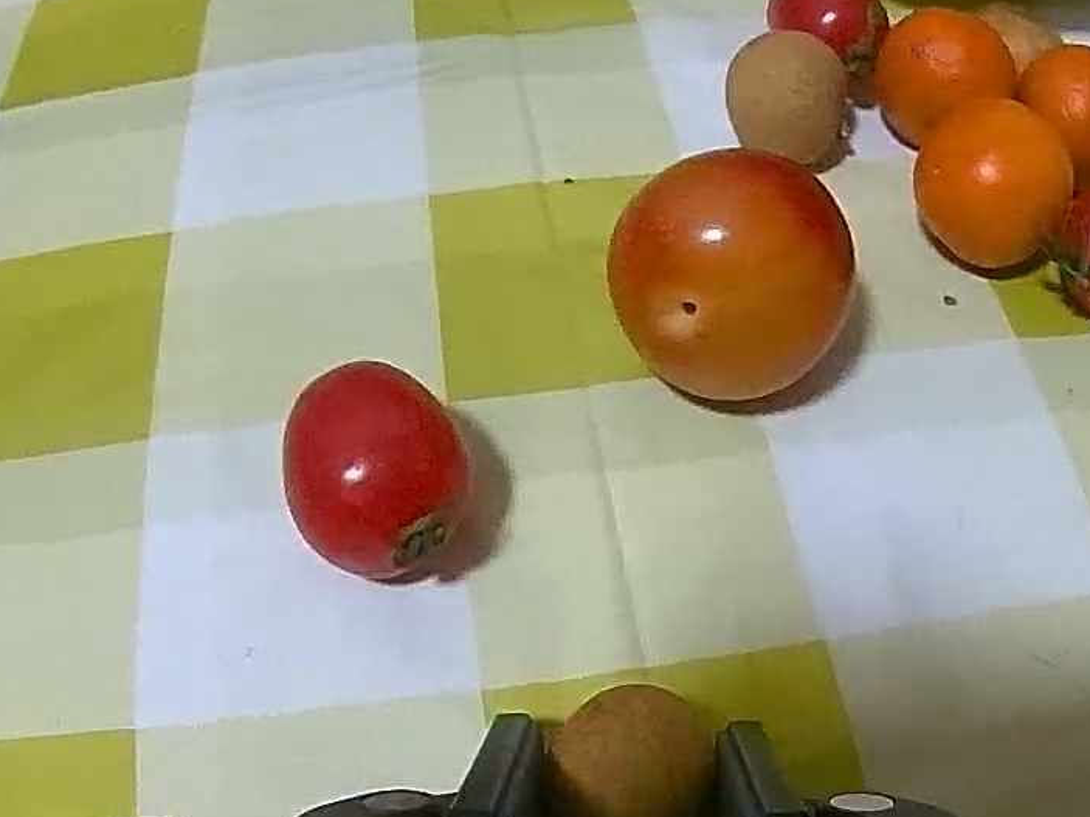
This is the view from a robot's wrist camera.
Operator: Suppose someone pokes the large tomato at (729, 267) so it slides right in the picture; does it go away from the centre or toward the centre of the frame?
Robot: Away from the centre
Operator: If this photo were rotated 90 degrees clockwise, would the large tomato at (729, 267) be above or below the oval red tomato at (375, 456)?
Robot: Below
